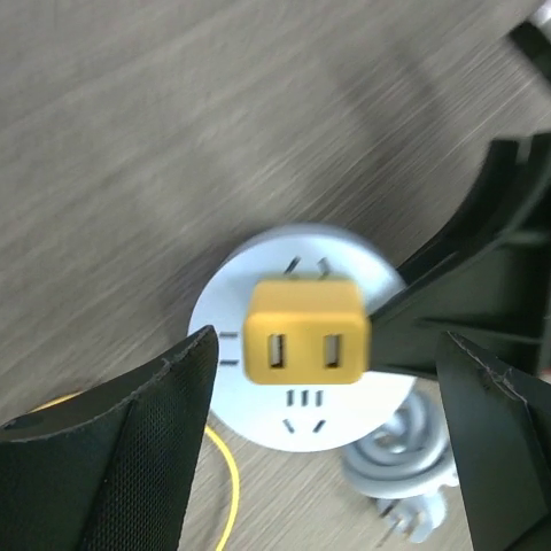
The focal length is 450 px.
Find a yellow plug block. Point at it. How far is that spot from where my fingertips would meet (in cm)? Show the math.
Where the fingertips would meet: pixel (330, 333), depth ≈ 14.9 cm
Yellow plug block: pixel (305, 326), depth ≈ 15.4 cm
Forward = object depth - fingertip depth = 15.4 - 14.9 = 0.5 cm
Right of the fingertips ≈ -0.9 cm
Down from the fingertips ≈ -0.2 cm
Total distance = √(forward² + right² + down²) = √(0.5² + (-0.9)² + (-0.2)²) = 1.0 cm
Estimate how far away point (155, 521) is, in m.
0.10
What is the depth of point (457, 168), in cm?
28.4
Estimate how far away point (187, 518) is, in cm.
22.1
